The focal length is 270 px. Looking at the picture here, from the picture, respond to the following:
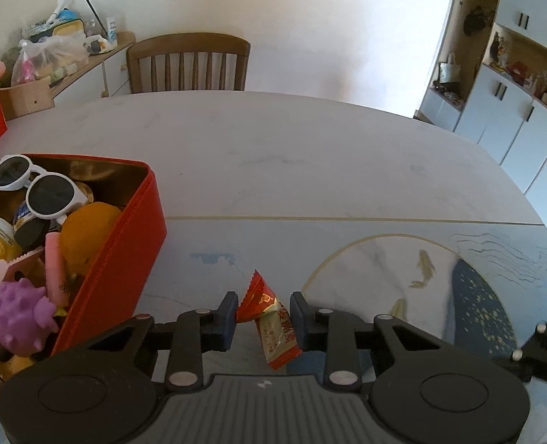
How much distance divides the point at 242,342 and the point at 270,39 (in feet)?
3.46

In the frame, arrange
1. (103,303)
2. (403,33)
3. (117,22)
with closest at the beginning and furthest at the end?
(103,303)
(117,22)
(403,33)

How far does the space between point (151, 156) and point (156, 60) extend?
31.20 inches

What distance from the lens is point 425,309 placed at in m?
0.20

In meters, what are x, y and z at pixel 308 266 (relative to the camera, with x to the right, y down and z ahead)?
(0.028, 0.035, 0.212)

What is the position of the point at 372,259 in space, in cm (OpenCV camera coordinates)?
(8.6, 3.2, 22.4)

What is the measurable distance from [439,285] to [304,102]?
0.35 m

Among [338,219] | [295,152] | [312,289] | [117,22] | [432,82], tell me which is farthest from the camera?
[432,82]

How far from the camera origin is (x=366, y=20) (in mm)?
825

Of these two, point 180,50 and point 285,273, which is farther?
point 180,50

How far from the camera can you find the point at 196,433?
3.8 cm

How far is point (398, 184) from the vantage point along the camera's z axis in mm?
308

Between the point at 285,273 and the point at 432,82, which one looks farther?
the point at 432,82

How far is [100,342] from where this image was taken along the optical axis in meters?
0.07

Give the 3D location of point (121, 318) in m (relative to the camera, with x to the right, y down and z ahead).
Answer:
(-0.096, 0.061, 0.147)

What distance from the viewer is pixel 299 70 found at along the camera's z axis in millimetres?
988

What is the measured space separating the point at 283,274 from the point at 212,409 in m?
0.16

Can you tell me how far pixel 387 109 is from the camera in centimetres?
114.8

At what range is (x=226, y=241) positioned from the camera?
0.717 feet

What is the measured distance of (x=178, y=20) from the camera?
2.500 feet

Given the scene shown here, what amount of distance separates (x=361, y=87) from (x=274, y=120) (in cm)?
91.3

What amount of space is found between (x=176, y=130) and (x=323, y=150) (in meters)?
0.19
